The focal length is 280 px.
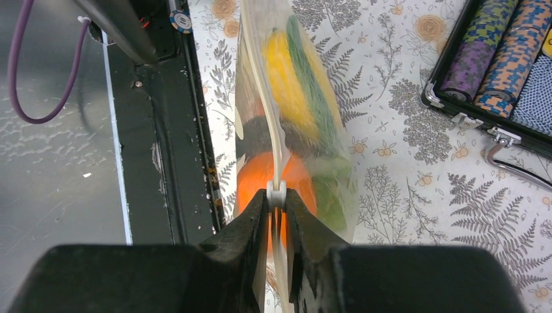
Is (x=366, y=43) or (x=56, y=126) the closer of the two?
(x=366, y=43)

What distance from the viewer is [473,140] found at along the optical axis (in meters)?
0.361

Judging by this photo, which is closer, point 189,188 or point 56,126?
point 189,188

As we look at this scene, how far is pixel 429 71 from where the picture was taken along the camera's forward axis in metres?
0.382

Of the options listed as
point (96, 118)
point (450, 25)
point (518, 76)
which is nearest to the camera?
point (518, 76)

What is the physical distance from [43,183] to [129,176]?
14.1cm

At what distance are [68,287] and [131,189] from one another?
415 millimetres

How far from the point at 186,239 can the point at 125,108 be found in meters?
0.217

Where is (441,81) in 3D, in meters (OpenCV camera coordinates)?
(0.203, -0.098, 0.348)

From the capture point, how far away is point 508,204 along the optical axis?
0.345 metres

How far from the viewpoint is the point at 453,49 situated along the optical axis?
1.156 ft

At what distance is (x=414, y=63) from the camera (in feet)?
1.265

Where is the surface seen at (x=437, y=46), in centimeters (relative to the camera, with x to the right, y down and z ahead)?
(22.0, -15.6, 38.6)

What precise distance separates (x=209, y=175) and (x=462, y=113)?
33.3 centimetres

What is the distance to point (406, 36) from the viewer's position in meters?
0.393

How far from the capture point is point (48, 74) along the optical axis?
449mm

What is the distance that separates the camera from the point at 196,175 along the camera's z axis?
39.6 cm

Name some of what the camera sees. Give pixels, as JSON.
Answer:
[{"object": "yellow banana", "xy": [283, 72]}]
